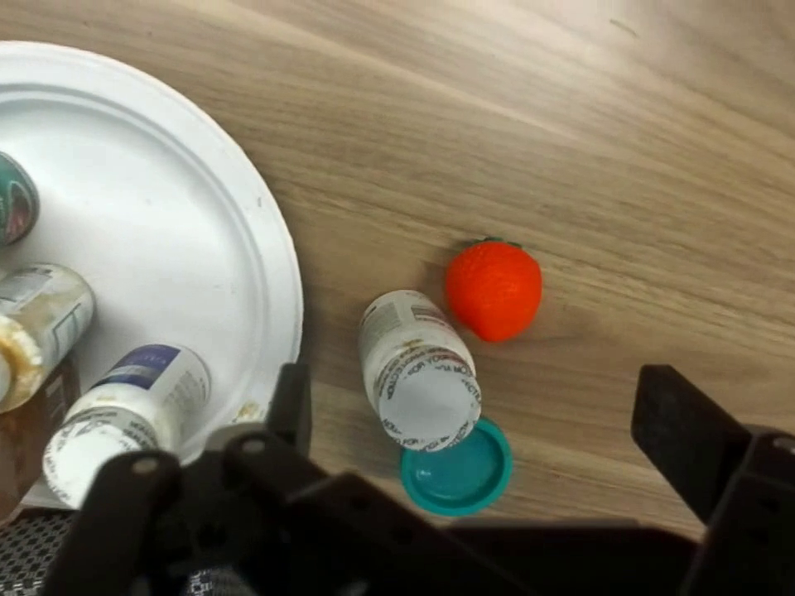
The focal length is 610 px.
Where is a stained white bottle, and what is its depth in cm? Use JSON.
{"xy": [127, 416], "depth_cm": 23.3}
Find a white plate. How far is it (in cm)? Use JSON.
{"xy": [161, 222], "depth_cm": 28.6}
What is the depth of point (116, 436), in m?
0.225
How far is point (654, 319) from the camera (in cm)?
31.8
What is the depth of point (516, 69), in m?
0.278
